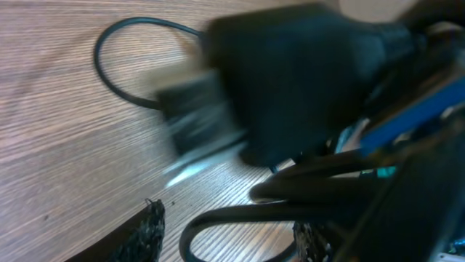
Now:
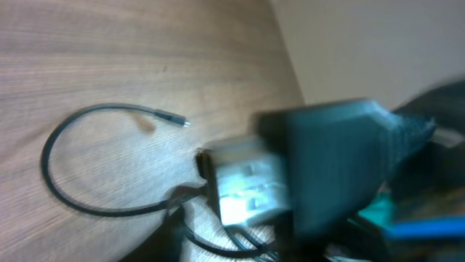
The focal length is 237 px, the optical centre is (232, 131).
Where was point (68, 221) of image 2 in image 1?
[118, 125]
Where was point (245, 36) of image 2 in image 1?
out of view
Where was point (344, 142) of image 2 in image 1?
moved
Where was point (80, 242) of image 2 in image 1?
[129, 146]
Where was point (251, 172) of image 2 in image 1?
moved
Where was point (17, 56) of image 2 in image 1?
out of view
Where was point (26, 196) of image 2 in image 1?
[82, 93]
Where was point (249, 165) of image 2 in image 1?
moved
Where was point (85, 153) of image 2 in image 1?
[131, 64]
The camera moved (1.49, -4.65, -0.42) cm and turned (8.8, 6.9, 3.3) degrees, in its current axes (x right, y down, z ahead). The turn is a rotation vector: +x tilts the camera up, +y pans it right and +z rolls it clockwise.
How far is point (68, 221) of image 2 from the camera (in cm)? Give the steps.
Same point in image 1: (118, 125)
Lens distortion: small
Without the rotation = (118, 125) rotated by (-8.8, -6.9, -3.3) degrees = (80, 170)
Parallax in y = 170 - 221 = -51 px
Pixels from centre = 170 - 131 = 39 px
Depth = (focal length · move down - pixels from centre · move ahead) / parallax = (237 · (-4.65) - 39 · (-0.42)) / (-51) = (-1102.05 - (-16.38)) / (-51) = -1085.67 / (-51) = 21.3 cm
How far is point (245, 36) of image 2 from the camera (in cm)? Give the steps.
Same point in image 1: out of view, so can't triangulate
Depth by eye ≈ 59.7 cm
